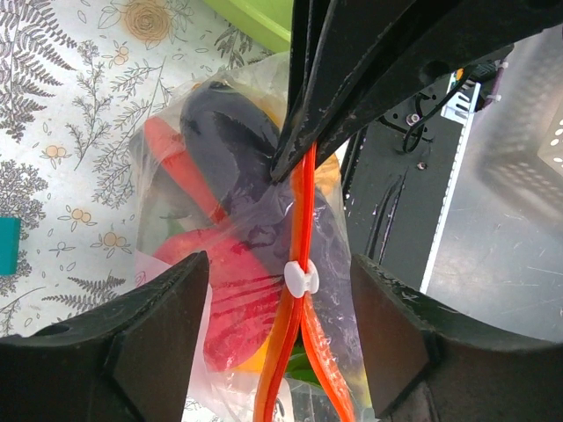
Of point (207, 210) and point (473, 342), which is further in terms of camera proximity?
point (207, 210)

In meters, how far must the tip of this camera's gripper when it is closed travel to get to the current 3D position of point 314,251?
0.033

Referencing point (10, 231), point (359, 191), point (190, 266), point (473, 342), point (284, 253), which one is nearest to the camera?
point (473, 342)

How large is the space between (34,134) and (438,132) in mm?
421

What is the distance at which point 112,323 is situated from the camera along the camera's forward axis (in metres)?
0.077

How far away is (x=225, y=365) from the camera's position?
0.174m

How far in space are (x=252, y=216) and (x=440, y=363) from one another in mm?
117

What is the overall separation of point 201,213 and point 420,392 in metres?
0.129

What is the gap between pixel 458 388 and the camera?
5.6cm

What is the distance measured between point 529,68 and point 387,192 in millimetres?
262

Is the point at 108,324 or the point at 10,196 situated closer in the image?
the point at 108,324

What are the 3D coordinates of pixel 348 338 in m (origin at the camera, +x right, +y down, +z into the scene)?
(0.033, 0.063, 0.186)

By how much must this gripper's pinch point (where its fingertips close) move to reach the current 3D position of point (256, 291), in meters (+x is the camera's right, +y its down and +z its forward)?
(-0.010, 0.016, 0.022)

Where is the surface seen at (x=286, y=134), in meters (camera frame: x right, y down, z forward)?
(0.002, -0.032, 0.159)

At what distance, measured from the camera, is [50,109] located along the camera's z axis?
0.344 m

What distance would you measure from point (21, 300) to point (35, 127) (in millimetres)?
155

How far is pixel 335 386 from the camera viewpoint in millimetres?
177

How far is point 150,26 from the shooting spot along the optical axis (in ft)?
1.207

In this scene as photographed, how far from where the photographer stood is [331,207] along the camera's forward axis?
0.190 meters

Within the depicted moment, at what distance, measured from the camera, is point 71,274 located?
345 millimetres

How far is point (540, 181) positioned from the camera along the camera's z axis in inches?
19.03

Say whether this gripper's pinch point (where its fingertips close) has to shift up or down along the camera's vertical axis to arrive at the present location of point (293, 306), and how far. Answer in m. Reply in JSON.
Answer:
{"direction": "down", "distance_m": 0.020}

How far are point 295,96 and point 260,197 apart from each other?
4.6 centimetres

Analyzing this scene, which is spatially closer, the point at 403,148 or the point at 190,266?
the point at 190,266

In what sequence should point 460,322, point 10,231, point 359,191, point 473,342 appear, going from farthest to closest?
1. point 359,191
2. point 10,231
3. point 460,322
4. point 473,342

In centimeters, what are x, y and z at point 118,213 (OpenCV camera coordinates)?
(-15.4, 0.2, 35.7)

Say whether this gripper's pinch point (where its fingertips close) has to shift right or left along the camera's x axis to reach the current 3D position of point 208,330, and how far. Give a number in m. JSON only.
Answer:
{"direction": "left", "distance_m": 0.032}
